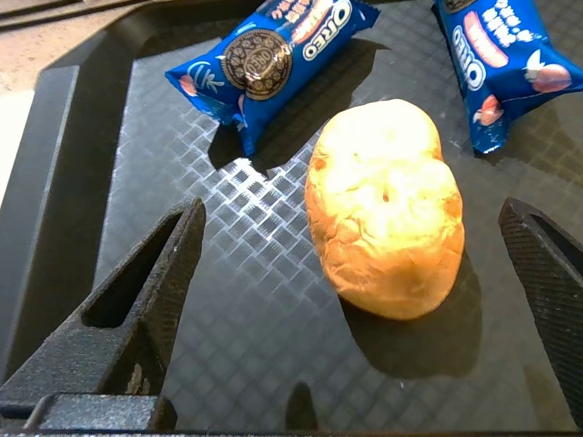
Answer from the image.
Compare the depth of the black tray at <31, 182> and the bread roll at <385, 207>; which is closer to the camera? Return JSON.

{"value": "bread roll"}

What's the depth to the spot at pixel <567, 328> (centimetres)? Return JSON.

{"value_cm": 8.5}

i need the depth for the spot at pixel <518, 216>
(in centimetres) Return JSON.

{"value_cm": 10.5}

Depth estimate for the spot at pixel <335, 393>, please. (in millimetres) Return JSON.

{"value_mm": 169}

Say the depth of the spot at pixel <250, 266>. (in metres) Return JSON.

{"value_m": 0.199}

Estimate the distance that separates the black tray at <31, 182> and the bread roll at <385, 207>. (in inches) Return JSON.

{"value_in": 6.9}

